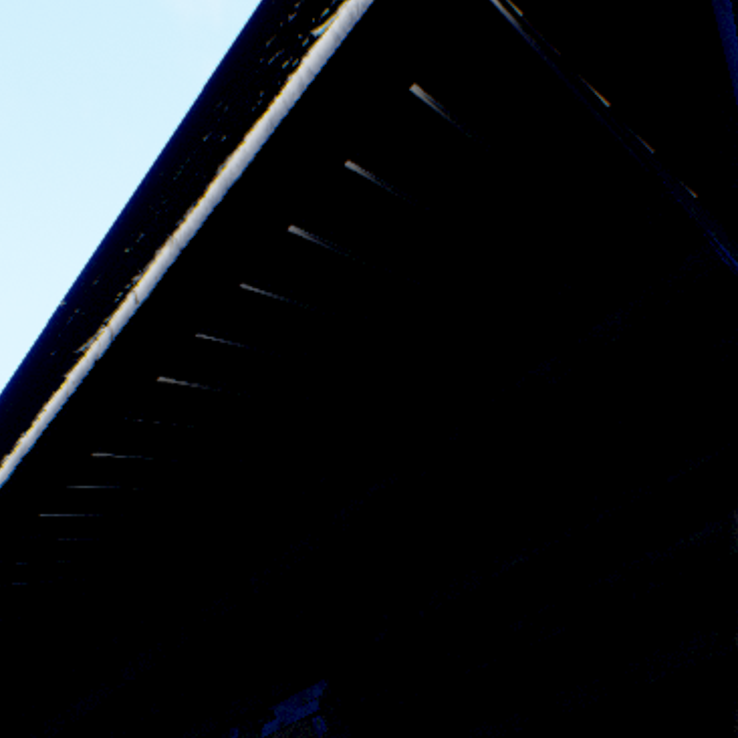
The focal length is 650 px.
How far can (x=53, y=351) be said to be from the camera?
6.05 ft

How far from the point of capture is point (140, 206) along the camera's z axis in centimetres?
156

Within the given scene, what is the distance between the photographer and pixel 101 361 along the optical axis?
1801 millimetres

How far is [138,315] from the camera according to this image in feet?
5.58

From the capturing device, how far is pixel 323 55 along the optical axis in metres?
1.31

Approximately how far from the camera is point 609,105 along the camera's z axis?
2396 millimetres

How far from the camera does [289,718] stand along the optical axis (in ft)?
9.07
